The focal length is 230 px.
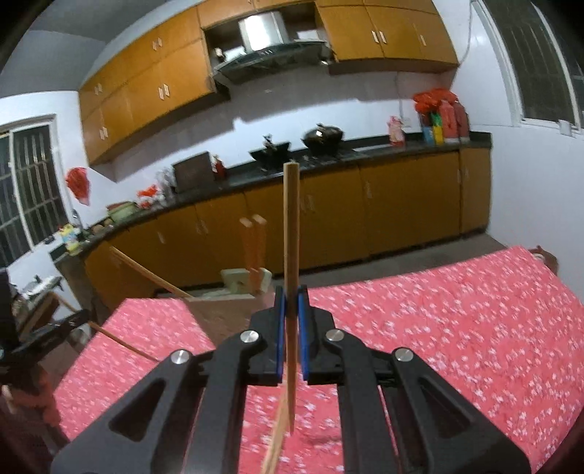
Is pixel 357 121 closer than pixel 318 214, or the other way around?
pixel 318 214

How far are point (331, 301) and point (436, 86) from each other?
2272 millimetres

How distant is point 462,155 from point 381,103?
0.83 meters

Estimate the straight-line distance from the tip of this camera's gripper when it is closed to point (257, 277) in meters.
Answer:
0.12

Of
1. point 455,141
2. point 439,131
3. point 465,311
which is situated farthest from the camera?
point 439,131

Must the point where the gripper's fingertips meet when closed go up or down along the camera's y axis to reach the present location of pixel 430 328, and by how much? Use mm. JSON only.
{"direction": "down", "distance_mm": 114}

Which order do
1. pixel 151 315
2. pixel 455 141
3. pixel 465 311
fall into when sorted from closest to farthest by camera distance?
1. pixel 465 311
2. pixel 151 315
3. pixel 455 141

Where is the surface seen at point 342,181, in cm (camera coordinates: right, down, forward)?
(31.7, -35.2, 134.4)

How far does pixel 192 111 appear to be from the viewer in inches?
62.90

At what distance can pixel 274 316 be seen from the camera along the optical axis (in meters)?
0.09

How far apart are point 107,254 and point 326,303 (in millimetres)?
1722

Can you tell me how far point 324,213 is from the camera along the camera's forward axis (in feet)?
4.71

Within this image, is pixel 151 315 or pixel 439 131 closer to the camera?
pixel 151 315

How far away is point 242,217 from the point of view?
1470 mm

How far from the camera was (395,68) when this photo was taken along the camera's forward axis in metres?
1.36

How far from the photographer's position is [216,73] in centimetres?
122.0

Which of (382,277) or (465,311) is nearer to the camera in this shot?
(465,311)

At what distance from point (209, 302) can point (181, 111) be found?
72.07 inches

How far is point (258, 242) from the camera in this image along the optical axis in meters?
0.20

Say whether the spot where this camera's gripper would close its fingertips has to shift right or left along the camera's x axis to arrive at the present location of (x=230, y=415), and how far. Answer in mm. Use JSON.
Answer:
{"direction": "left", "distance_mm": 17}

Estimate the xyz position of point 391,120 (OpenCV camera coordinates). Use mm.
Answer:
(843, -990, 1575)

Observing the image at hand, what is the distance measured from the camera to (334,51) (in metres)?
1.16

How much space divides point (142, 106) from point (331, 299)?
200.9 centimetres

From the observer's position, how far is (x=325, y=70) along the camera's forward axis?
150.8cm

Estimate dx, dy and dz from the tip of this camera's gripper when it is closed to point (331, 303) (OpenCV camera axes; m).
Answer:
(0.077, 0.093, 0.295)

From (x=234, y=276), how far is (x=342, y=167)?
116.7 cm

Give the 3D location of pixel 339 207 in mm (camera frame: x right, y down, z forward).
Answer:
(311, -195, 1414)
